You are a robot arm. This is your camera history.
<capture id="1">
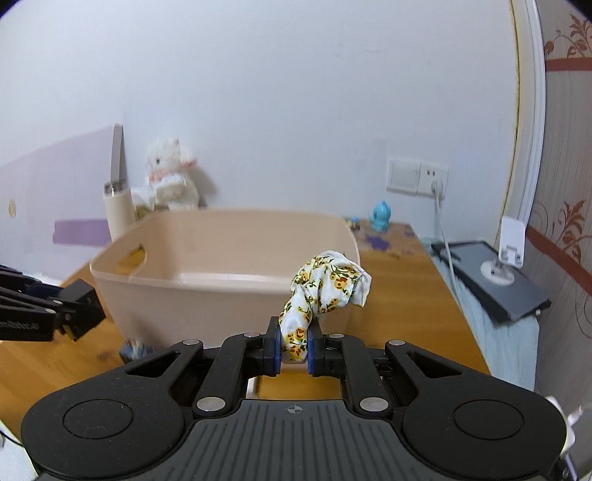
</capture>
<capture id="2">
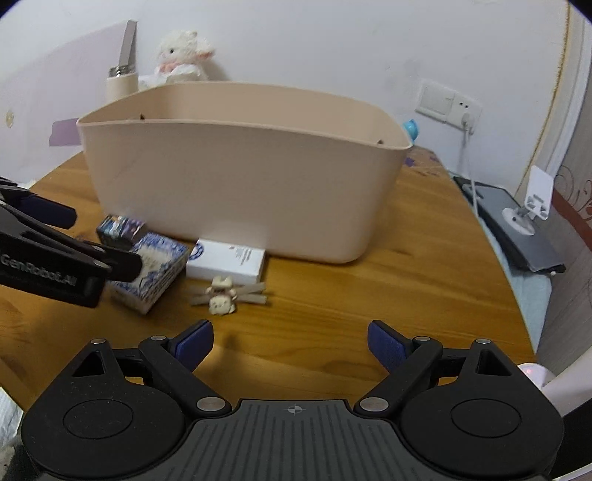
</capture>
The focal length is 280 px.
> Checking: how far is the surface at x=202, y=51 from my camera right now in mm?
Looks like 459 mm.
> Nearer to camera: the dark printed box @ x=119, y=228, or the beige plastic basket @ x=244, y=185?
It looks like the beige plastic basket is nearer.
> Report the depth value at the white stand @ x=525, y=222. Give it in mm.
Approximately 474 mm.
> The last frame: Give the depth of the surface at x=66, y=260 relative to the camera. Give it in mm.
Around 90 mm.
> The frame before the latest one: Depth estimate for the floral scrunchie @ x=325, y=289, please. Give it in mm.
About 125 mm from the camera.
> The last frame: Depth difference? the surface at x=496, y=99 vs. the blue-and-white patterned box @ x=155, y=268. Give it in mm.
Something like 286 mm.
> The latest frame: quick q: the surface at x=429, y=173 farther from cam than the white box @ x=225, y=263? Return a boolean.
true
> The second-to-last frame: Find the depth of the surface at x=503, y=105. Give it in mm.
Approximately 510 mm.
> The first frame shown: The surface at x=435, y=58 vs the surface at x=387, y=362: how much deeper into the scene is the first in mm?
Estimated 407 mm.
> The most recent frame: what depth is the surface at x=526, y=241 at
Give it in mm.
432 mm or so.
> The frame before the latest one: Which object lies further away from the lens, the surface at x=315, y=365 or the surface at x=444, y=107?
That's the surface at x=444, y=107.
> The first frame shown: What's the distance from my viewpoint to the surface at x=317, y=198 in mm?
The camera is 717 mm from the surface at x=317, y=198.
